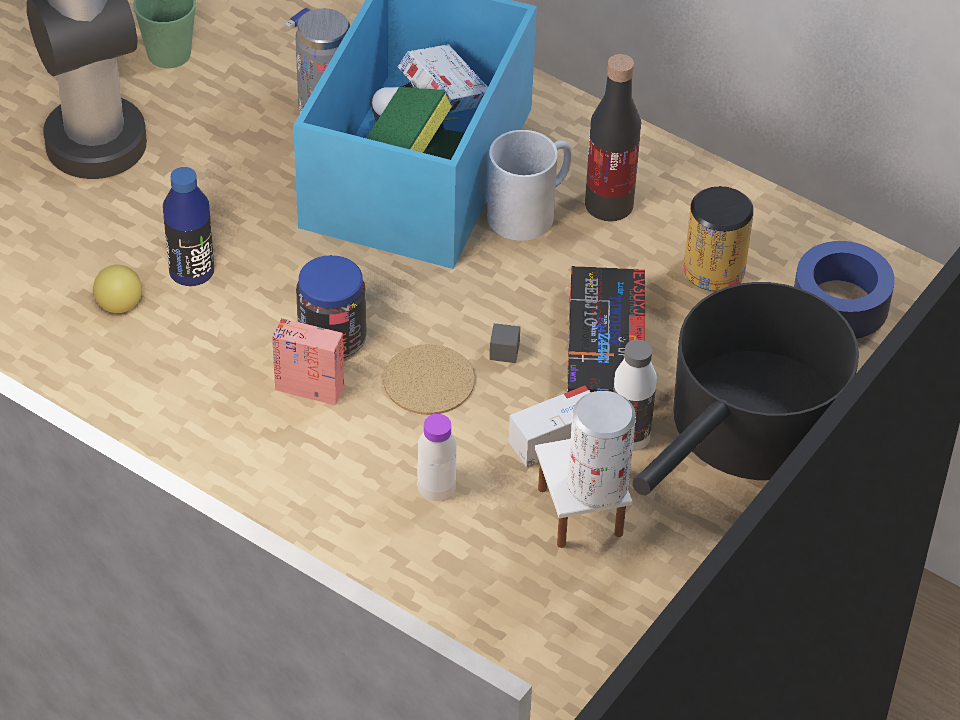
<question>is the box at <308, 361> closer than 14 ft to the camera
Answer yes or no.</question>
<answer>Yes</answer>
<question>What distance is the bottle at <188, 230> from the camera at? (Unit: feet)</question>
<answer>Roughly 9.8 ft.</answer>
<question>Which is nearest the camera out of pixel <52, 493> and pixel <741, 334>?</question>
<answer>The closer one is pixel <52, 493>.</answer>
<question>Pixel <209, 647> or pixel <350, 11>: which one is farther away from the camera?</question>
<answer>I think pixel <350, 11>.</answer>
<question>What distance is pixel <771, 283> from the camera at? (Unit: feet)</question>
<answer>About 9.6 ft from the camera.</answer>
<question>Please give distance of pixel <741, 334> from the bottle at <188, 230>. (Unit: feet)</question>
<answer>About 2.1 ft.</answer>
<question>The box at <308, 361> from pixel <771, 283>, distance? (Unit: feet)</question>
<answer>Approximately 1.7 ft.</answer>
